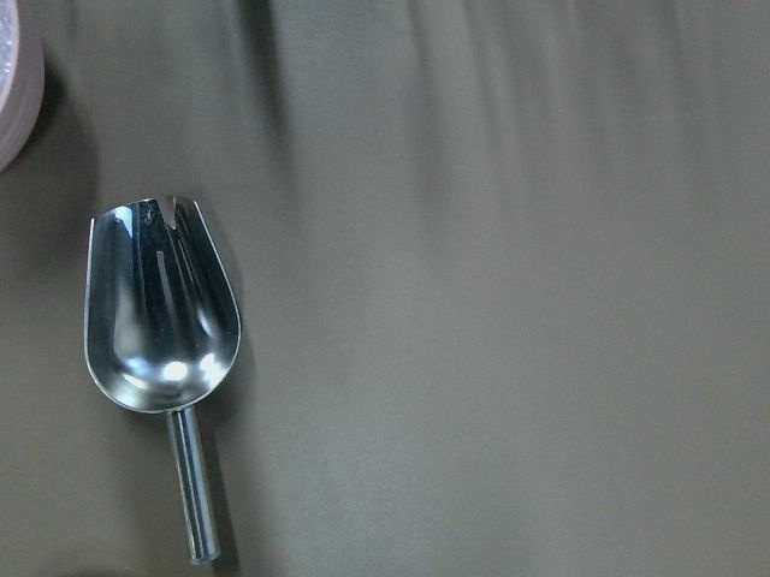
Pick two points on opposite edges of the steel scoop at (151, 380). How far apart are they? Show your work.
True size ≈ 7.7 cm
Edges: (95, 380), (221, 380)
Size in pixels = 221 - 95 = 126 px
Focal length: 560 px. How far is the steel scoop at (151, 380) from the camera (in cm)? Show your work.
Depth = focal length * true size / size in pixels = 560 * 7.7 / 126 = 34.2 cm
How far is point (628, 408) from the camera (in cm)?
43.1
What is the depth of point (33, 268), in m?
0.39
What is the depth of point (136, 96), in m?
0.40
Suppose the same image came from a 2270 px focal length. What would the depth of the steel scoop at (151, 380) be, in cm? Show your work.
Depth = focal length * true size / size in pixels = 2270 * 7.7 / 126 = 138.7 cm
